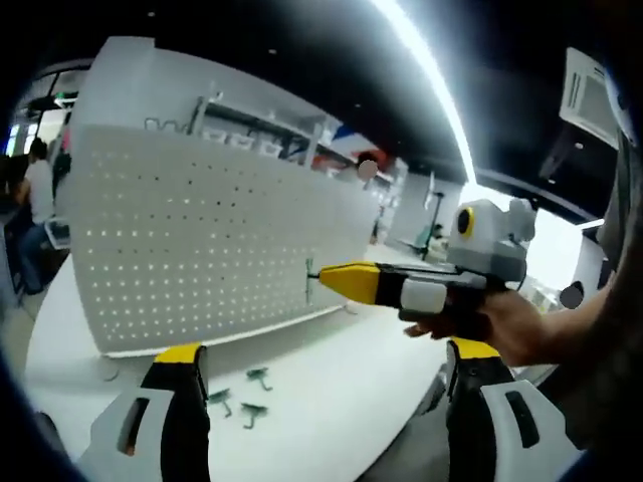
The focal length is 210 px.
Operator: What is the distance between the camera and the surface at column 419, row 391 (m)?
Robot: I'd say 0.359 metres.
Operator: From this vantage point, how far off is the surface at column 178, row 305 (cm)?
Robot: That's 28.9 centimetres.
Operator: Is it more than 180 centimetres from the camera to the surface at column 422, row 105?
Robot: Yes
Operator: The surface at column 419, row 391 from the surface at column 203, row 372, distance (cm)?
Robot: Looks like 46.8 centimetres.
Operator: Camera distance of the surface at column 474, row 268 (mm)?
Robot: The camera is 139 millimetres from the surface at column 474, row 268.
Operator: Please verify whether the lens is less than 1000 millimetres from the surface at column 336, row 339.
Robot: Yes
